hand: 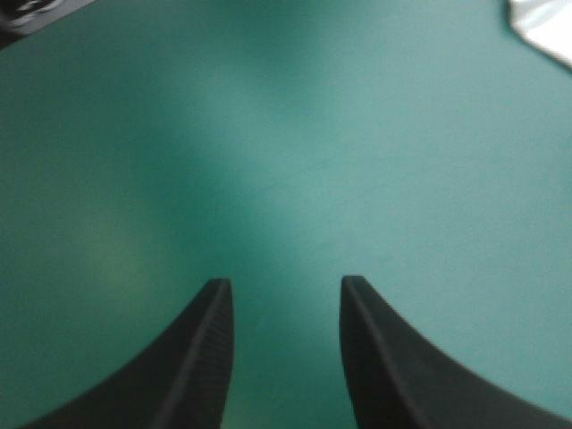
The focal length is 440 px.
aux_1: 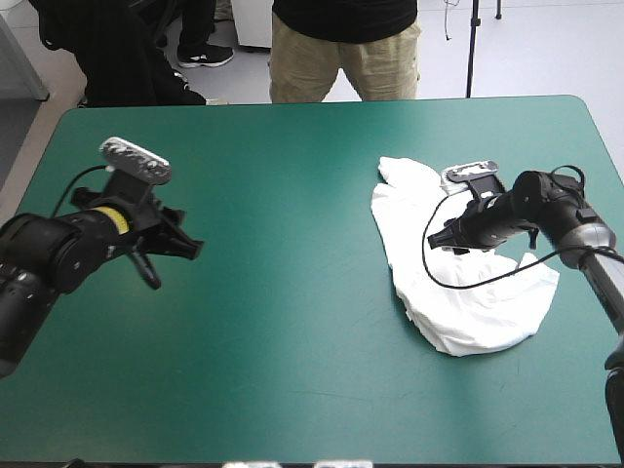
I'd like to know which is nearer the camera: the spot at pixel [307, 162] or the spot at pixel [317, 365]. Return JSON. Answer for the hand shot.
{"value": "spot at pixel [317, 365]"}
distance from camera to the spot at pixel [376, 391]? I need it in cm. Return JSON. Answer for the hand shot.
{"value_cm": 8.2}
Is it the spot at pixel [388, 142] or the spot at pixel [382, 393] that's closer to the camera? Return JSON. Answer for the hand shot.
{"value": "spot at pixel [382, 393]"}
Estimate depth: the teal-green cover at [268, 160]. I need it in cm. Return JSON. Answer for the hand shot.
{"value_cm": 40.2}
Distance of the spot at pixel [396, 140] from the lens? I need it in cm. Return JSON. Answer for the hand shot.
{"value_cm": 38.2}
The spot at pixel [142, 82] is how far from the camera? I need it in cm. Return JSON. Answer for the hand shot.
{"value_cm": 47.1}
